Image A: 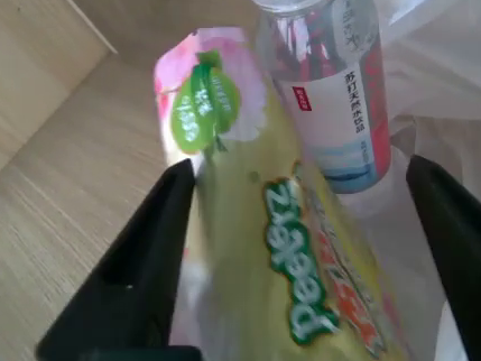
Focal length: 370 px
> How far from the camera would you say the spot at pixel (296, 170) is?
5.0 inches
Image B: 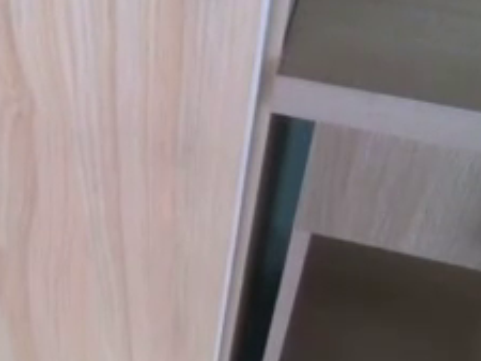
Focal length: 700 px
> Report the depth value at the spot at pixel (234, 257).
21.7 inches
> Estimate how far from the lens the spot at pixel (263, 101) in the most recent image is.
17.5 inches
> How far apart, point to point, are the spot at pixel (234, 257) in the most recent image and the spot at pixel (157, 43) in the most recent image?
7.8 inches
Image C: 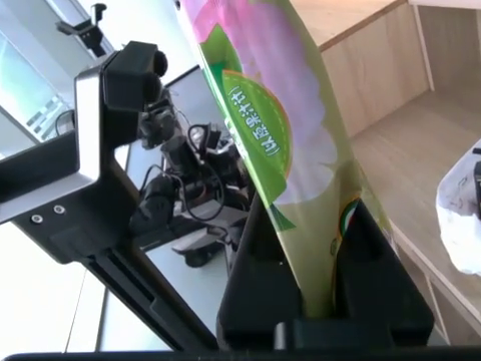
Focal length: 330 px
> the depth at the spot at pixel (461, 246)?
16.2 inches
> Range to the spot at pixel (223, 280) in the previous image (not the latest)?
22.5 inches
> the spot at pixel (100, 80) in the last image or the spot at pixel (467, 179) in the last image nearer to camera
the spot at pixel (100, 80) in the last image
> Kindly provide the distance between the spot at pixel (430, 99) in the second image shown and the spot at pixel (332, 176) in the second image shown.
3.6 inches
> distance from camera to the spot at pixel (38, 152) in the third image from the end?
18.8 inches
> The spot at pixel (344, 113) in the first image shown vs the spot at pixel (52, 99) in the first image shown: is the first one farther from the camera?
no
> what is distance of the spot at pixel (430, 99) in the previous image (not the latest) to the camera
16.5 inches
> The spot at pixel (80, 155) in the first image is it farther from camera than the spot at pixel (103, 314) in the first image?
yes
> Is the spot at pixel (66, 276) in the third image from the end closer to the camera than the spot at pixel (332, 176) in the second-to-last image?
yes
